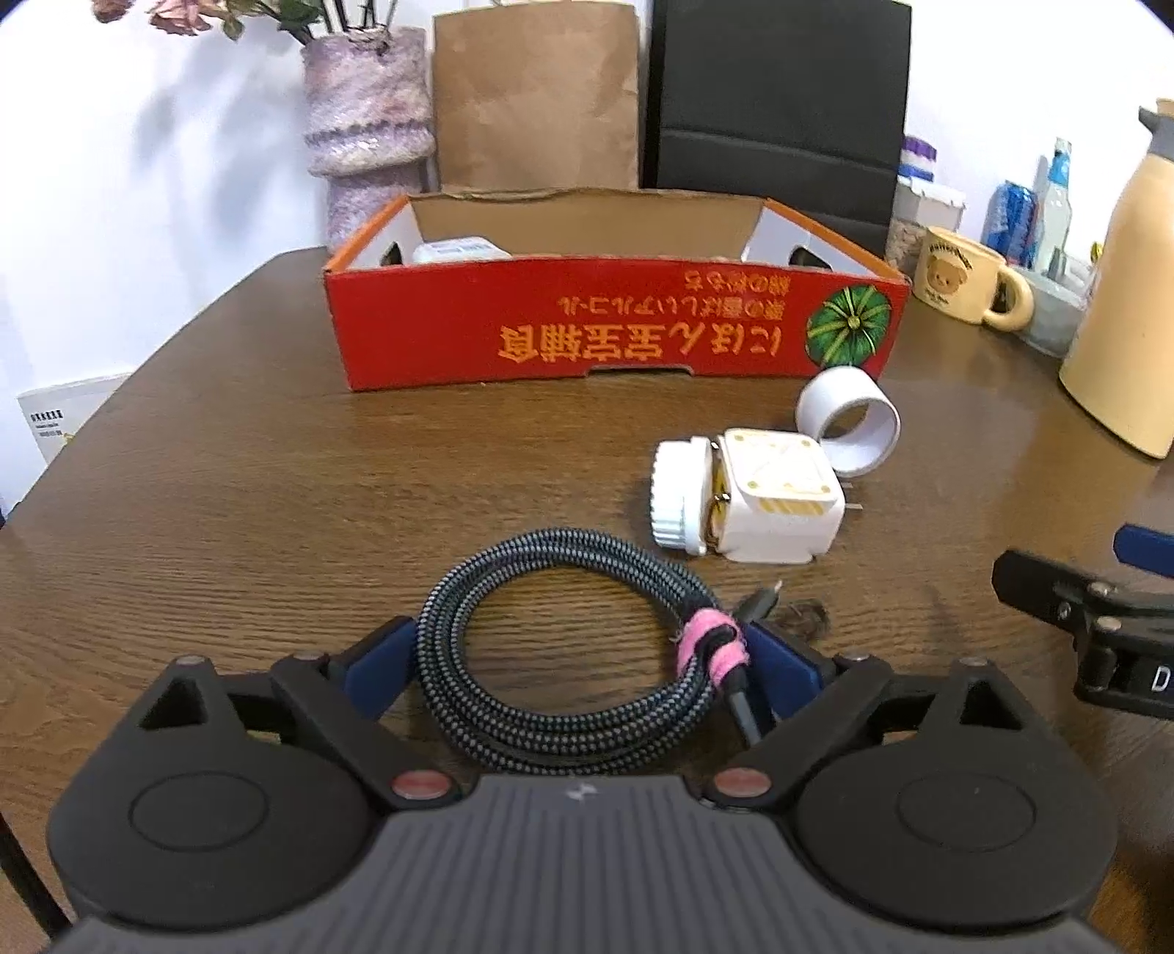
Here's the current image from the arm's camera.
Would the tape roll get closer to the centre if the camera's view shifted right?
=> Yes
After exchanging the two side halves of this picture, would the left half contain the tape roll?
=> Yes
